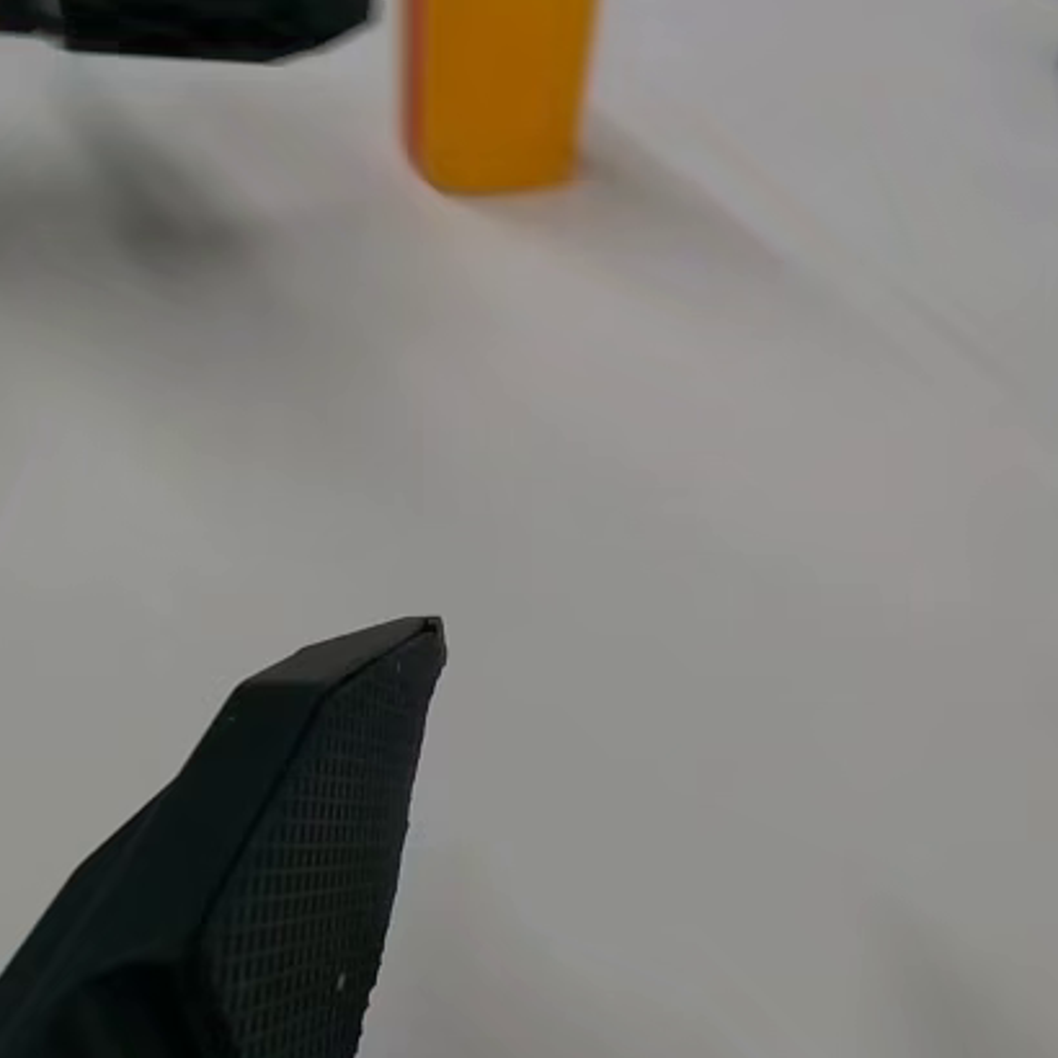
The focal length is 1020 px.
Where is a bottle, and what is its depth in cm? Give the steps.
Pixel: (499, 29)
Edge pixels: (403, 63), (587, 63)
Size in pixels = 587 - 403 = 184 px
Physical size ~ 6.0 cm
Distance from the camera = focal length * physical size / size in pixels = 1020 * 6.0 / 184 = 33.3 cm
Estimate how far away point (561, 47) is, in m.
0.332
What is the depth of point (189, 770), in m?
0.068
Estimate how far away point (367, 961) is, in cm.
8.1
